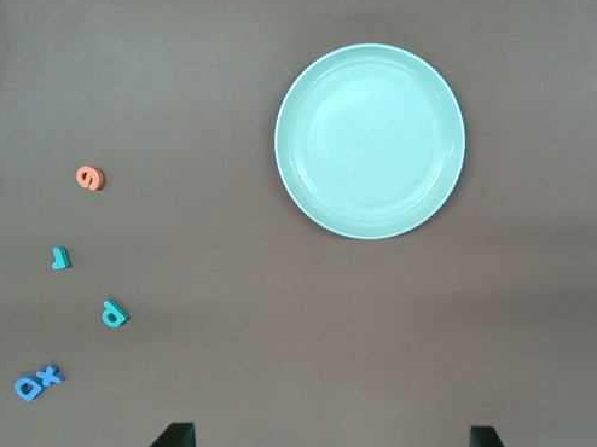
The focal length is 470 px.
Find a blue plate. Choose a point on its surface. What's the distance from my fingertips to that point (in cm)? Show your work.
Where the fingertips would meet: at (337, 436), depth: about 16.4 cm
Blue plate: at (369, 138), depth: about 50.3 cm
Ahead = object depth - fingertip depth = 50.3 - 16.4 = 33.9 cm
Right of the fingertips: about 1.2 cm
Down from the fingertips: about -19.8 cm
Total distance = sqrt(ahead^2 + right^2 + down^2) = sqrt(33.9^2 + 1.2^2 + (-19.8)^2) = 39.3 cm
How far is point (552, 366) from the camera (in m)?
0.582
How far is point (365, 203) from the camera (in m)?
0.524
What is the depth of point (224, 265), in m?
0.551
